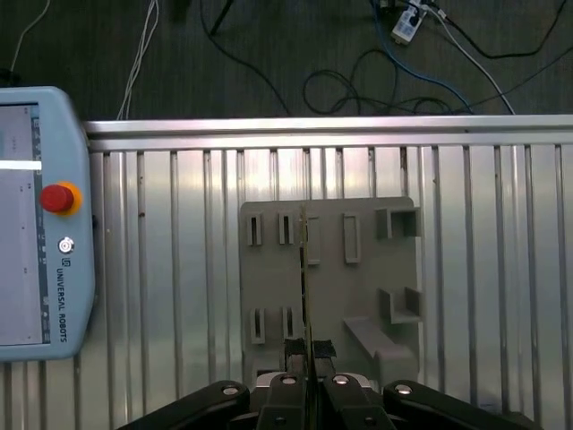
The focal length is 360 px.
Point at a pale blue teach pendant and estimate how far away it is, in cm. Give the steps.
Pixel: (37, 179)
Endpoints: (47, 87), (47, 359)
Size in the image = 359 - 87 = 272 px
True size: about 29.3 cm
Depth = focal length * true size / size in the image = 360 * 29.3 / 272 = 38.8 cm
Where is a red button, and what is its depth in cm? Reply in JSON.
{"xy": [56, 197], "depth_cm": 35.6}
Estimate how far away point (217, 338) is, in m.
0.419
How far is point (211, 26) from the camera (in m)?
1.264
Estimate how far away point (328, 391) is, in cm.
10.4
